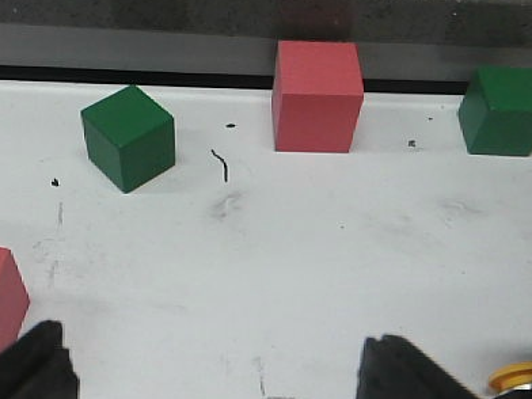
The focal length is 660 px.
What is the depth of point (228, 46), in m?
0.53
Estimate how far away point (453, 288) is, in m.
0.45
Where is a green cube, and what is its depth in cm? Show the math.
Pixel: (126, 126)
Edge pixels: (108, 97), (152, 176)
Size in the image = sqrt((152 - 108)^2 + (176 - 97)^2) = 90 px
Physical size ≈ 6.4 cm
Distance from the camera = focal length * physical size / size in the image = 660 * 6.4 / 90 = 46.9 cm
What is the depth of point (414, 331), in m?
0.42
